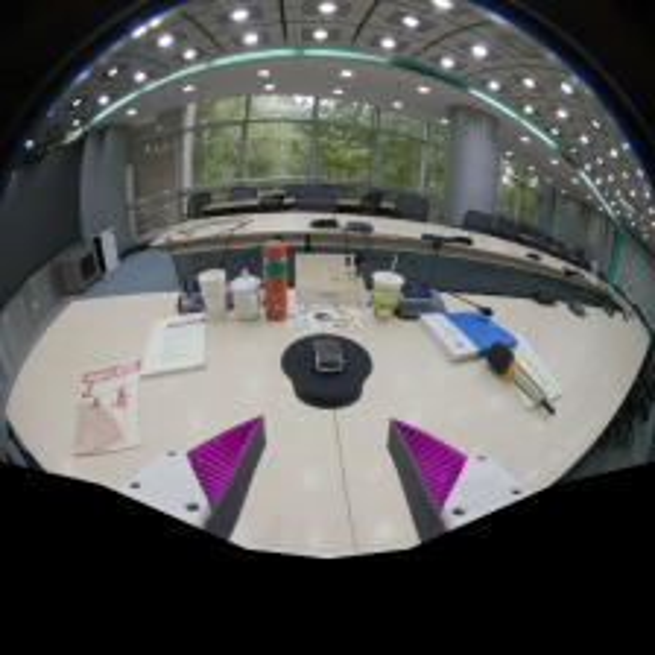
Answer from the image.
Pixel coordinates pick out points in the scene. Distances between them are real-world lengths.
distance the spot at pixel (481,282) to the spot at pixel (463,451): 253.5 centimetres.
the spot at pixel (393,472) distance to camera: 36.6 centimetres.
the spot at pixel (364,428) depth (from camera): 44.5 centimetres.
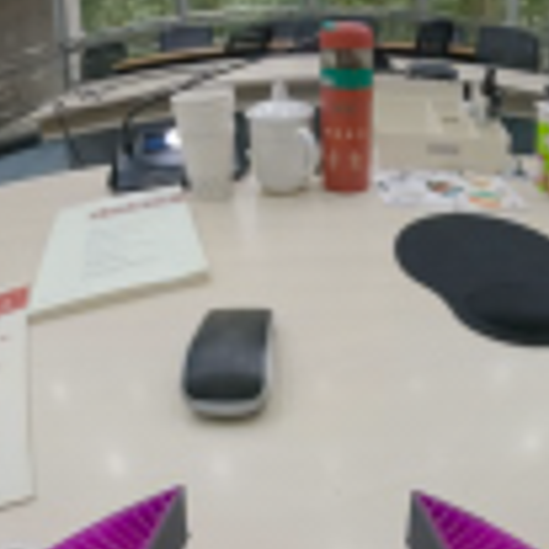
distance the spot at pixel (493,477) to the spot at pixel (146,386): 24.3 centimetres.
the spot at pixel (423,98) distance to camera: 71.8 centimetres.
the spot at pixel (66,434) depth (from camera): 28.5 centimetres.
